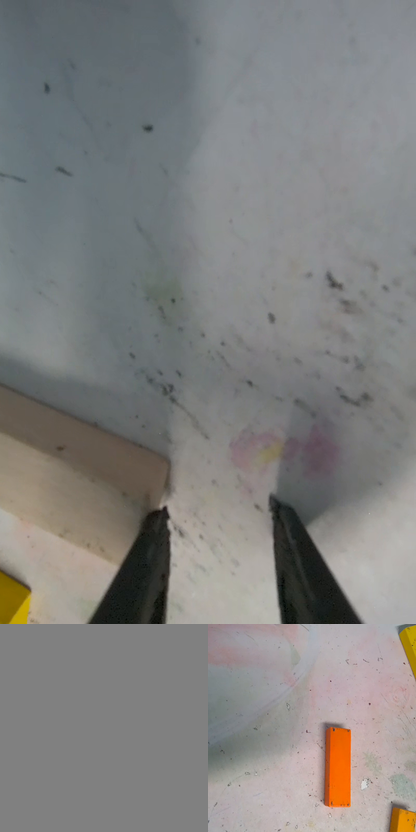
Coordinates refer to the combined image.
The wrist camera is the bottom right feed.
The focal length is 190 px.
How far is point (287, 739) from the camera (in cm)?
22.5
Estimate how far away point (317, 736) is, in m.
0.236
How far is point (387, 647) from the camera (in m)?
0.284
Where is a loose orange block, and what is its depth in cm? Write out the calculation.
Location: (337, 767)
Endpoints: (325, 767), (351, 767)
Span in pixels = 351 − 325 = 26 px
Actual span ≈ 3.1 cm
Distance from the camera = focal length × actual span ÷ span in pixels = 190 × 3.1 ÷ 26 = 22.7 cm
